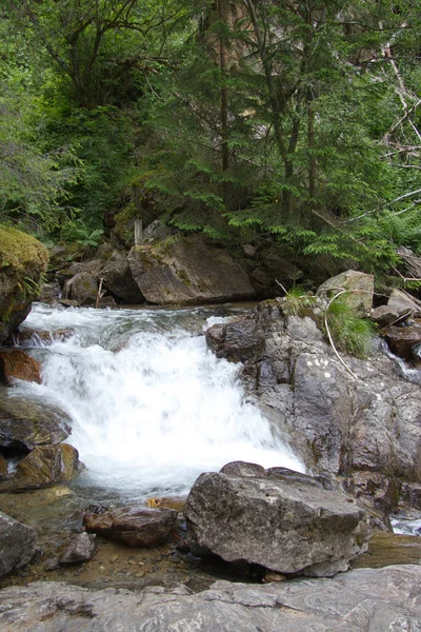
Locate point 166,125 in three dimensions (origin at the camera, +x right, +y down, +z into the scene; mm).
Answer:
(-1126, -4896, 12312)

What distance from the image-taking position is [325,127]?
9.99m

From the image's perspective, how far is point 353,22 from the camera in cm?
1143

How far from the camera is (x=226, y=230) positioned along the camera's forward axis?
12742 mm

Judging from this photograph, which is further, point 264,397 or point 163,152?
point 163,152

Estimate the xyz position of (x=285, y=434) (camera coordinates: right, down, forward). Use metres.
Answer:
(1.14, 1.80, 7.25)

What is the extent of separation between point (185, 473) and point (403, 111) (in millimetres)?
11970

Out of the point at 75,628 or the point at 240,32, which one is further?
the point at 240,32

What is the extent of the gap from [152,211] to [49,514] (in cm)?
1055

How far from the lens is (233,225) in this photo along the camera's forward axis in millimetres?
12938

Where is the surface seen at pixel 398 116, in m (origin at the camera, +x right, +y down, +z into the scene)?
(5.46, -5.80, 13.89)

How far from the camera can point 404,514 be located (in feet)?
19.9

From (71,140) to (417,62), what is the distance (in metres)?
10.3

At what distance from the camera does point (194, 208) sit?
12.8 meters

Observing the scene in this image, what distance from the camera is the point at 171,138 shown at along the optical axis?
12.9 metres

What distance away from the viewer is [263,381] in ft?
26.4

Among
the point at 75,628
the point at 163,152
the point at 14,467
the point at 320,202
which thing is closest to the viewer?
the point at 75,628

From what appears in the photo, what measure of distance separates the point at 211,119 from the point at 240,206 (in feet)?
7.99

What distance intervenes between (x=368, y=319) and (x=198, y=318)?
3.51 m

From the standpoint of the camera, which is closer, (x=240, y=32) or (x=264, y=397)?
(x=264, y=397)

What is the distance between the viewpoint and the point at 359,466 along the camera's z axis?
22.1 feet

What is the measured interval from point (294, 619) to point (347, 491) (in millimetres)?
3569

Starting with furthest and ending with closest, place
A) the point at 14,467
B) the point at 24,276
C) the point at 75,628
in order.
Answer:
the point at 24,276 > the point at 14,467 > the point at 75,628
